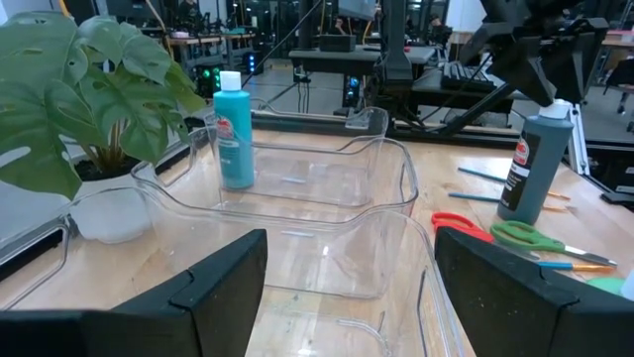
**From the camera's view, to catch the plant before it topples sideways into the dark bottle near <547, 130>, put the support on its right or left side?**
right

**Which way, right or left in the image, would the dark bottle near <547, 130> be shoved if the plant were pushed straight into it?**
right

